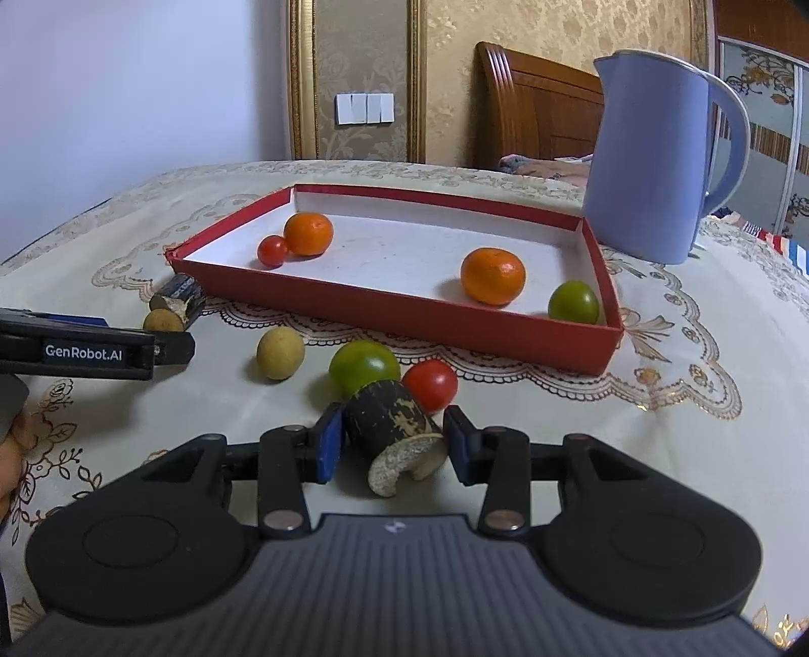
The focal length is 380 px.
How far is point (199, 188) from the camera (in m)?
0.572
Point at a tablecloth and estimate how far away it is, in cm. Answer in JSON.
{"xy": [658, 430], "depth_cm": 15.7}
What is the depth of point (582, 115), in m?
1.239
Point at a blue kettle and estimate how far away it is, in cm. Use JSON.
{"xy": [658, 162], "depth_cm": 29.6}
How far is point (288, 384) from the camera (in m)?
0.196
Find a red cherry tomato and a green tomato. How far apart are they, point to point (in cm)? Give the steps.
Red cherry tomato: pixel (430, 384), depth ≈ 17.1 cm
Green tomato: pixel (364, 367), depth ≈ 17.2 cm
Offset in the image plane ≈ 3.1 cm
Depth offset = 17.2 - 17.1 = 0.1 cm
Total distance = √(offset in the image plane² + depth offset²) = √(3.1² + 0.1²) = 3.1 cm
